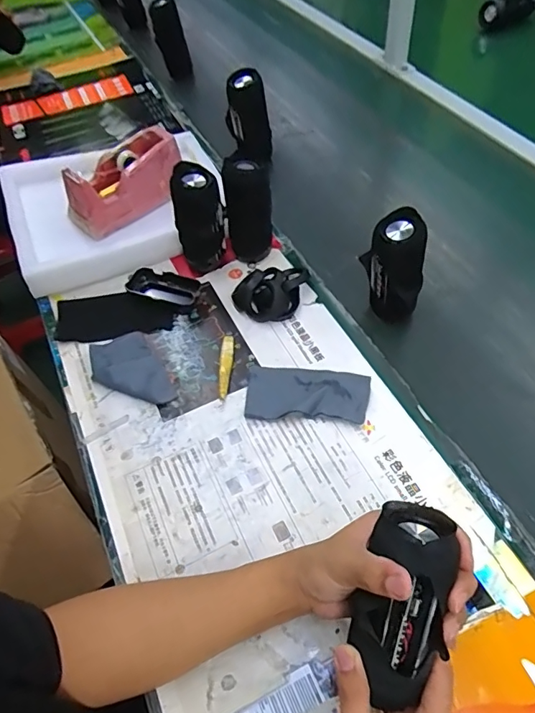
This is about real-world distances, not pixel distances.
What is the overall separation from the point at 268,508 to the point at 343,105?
1.088 m

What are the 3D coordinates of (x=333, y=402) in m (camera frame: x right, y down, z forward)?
(0.083, 0.059, 0.568)

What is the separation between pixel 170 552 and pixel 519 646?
0.350 meters

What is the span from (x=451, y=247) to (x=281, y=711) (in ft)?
3.504

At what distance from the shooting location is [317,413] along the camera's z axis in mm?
563

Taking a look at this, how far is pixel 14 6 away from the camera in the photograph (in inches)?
63.66

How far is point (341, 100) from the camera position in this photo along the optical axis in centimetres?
121.5

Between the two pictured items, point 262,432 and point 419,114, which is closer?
point 262,432

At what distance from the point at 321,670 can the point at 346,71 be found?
1.266m

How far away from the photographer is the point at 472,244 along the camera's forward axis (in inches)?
44.13

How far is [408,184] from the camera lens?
116.1 cm

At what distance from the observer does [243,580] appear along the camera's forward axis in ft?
1.281

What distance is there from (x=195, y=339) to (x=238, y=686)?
0.430 meters

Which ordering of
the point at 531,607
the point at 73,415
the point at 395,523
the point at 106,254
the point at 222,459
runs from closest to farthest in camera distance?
the point at 395,523
the point at 531,607
the point at 222,459
the point at 73,415
the point at 106,254

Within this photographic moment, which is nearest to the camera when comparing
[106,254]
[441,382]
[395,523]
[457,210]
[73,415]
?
[395,523]

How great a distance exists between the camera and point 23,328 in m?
1.637

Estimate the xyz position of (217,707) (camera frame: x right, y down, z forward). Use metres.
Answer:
(-0.044, 0.314, 0.385)

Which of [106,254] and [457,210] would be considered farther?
[457,210]

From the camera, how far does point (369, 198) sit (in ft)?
4.114

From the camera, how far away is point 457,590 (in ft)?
1.045

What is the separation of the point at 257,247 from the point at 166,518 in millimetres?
434

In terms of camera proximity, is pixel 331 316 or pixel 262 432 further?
pixel 331 316

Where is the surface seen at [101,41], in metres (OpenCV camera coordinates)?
(-0.455, -0.864, 1.386)
